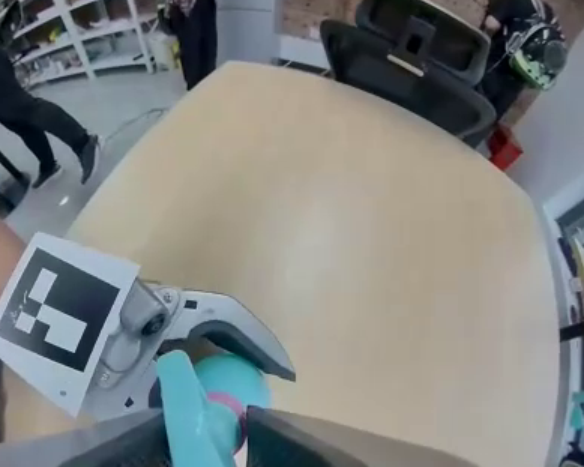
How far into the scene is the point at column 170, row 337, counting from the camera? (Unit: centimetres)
13.5 cm
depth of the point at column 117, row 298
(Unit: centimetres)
9.5 cm
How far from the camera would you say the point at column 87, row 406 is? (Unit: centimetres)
7.6 cm
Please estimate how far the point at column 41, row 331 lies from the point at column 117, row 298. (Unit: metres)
0.046 m
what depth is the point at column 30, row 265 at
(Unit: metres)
0.068 m
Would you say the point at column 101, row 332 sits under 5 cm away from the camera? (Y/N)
N
